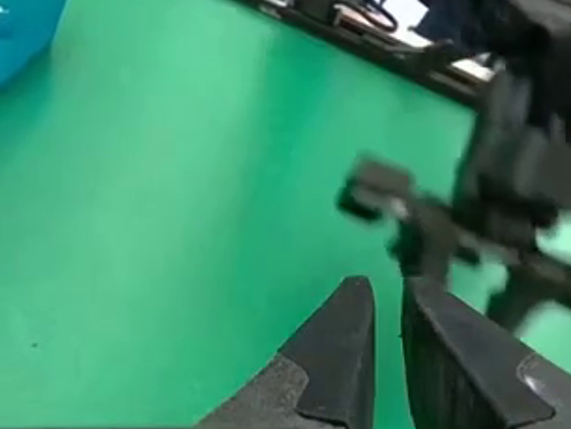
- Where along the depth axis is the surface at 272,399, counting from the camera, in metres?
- approx. 0.064 metres
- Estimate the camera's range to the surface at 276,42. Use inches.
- approx. 26.1 inches
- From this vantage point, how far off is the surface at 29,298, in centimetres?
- approx. 31.1 centimetres
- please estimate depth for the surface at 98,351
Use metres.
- approx. 0.303 metres
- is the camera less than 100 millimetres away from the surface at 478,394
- yes
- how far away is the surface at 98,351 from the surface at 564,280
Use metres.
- approx. 0.252 metres
